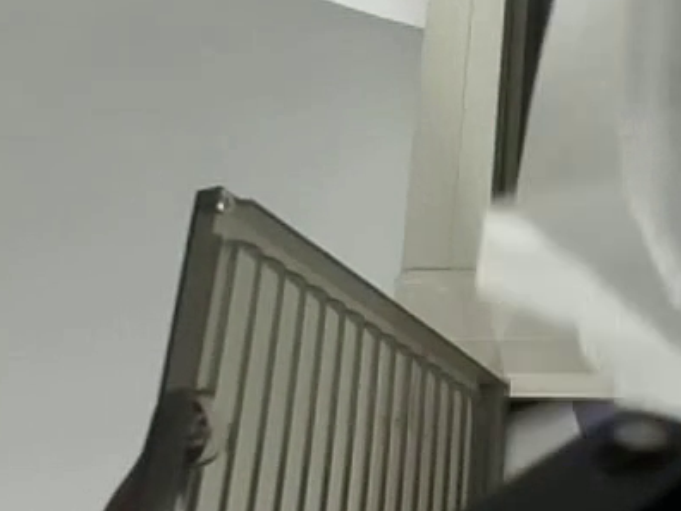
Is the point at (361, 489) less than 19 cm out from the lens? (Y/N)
N
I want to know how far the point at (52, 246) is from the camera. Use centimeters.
Estimated at 86.4 cm.
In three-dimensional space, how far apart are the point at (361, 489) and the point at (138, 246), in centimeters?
About 46.1 cm.
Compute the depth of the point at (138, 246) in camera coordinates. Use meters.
Depth: 0.847 m.
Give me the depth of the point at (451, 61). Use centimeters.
That's 55.4 cm.
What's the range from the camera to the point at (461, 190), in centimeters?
Looks like 52.9 cm.
